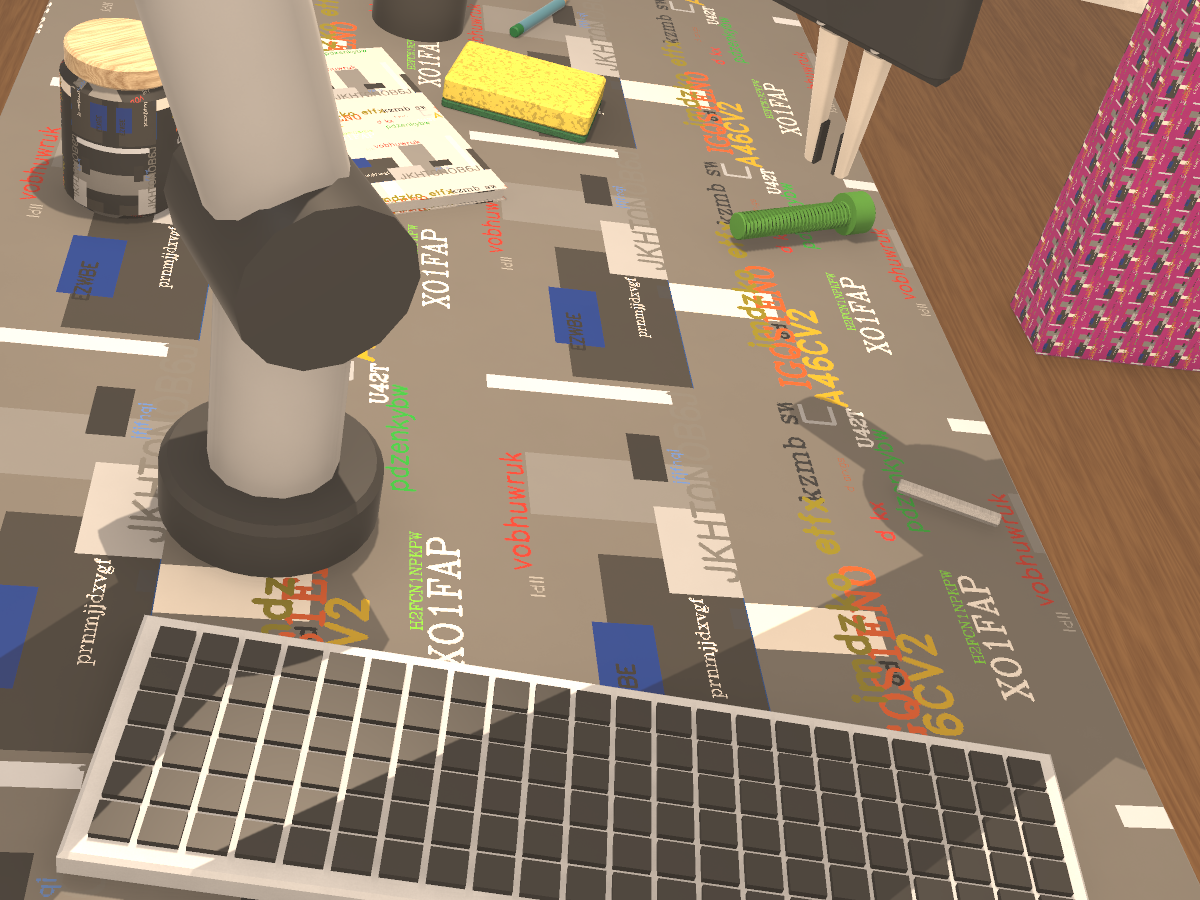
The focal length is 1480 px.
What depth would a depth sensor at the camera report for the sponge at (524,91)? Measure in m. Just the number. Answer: 1.112
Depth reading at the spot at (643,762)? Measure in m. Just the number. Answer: 0.659
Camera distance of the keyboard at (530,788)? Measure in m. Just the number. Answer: 0.634
